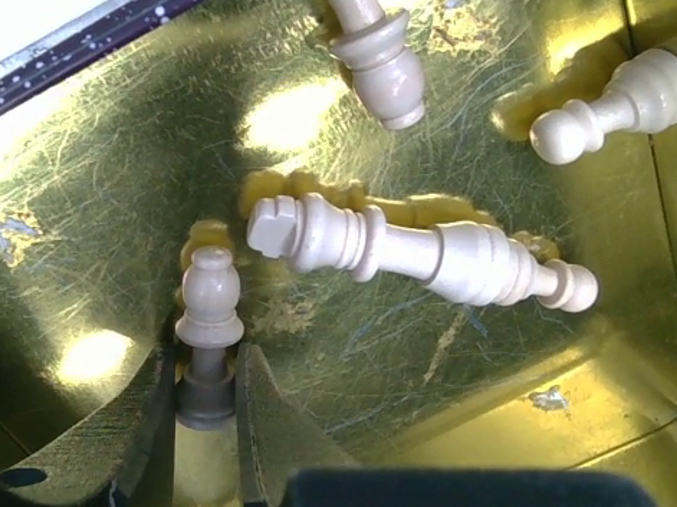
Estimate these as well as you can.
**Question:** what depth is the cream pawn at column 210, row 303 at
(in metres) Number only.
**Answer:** 0.129

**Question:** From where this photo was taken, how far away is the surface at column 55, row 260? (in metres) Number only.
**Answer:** 0.130

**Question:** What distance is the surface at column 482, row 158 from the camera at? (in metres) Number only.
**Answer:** 0.145

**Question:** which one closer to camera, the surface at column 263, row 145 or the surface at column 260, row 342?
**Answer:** surface at column 263, row 145

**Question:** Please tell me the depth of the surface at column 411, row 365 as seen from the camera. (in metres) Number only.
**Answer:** 0.166

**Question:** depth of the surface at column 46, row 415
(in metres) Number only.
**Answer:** 0.147

